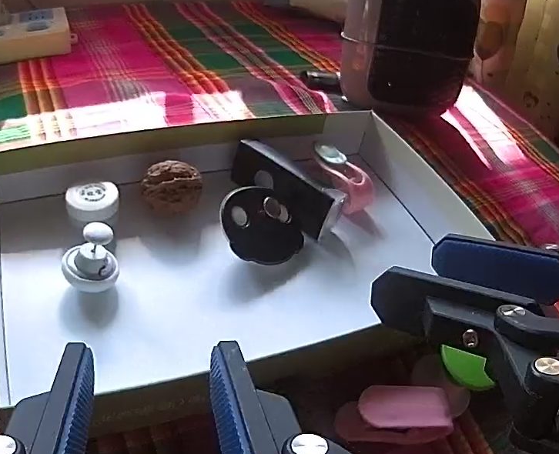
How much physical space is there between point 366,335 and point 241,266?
0.079 m

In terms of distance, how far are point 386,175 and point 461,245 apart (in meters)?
0.141

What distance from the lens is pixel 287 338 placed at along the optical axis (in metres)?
0.209

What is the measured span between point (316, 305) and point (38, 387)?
0.131 metres

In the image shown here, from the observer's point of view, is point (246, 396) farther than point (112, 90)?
No

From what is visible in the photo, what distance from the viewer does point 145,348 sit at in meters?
0.188

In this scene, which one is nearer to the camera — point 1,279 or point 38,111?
point 1,279

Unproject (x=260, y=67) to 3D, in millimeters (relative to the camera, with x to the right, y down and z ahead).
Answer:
(-13, -147, 423)

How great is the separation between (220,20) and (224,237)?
36.2 centimetres

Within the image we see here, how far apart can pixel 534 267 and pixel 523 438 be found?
0.085m

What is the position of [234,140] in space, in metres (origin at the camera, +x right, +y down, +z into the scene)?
(-0.026, -0.051, 0.276)

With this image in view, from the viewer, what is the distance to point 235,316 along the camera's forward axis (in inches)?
8.34

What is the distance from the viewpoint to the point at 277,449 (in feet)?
0.267

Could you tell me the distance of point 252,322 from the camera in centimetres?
21.2

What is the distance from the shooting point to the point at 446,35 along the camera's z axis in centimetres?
34.7

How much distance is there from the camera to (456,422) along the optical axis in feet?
0.647

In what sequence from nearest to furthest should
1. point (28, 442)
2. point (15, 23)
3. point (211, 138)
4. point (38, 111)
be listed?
1. point (28, 442)
2. point (211, 138)
3. point (38, 111)
4. point (15, 23)

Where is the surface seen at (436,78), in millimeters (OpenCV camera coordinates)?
(138, -121, 371)

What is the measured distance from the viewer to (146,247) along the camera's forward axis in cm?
22.9

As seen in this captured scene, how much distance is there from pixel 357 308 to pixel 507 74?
471 millimetres

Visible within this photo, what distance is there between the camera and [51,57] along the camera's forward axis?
0.372 metres

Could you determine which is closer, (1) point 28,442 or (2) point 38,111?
(1) point 28,442

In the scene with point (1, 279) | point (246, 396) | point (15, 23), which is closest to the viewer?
point (246, 396)
